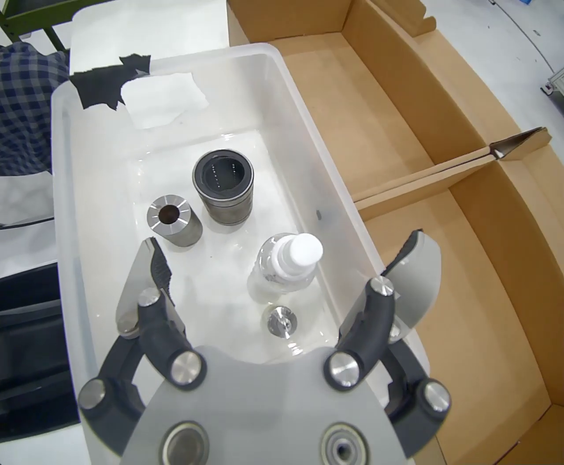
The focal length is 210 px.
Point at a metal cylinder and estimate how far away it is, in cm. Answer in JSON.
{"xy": [224, 175], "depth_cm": 20.2}
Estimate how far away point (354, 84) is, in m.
0.321
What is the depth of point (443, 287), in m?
0.240
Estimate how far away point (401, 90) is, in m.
0.298
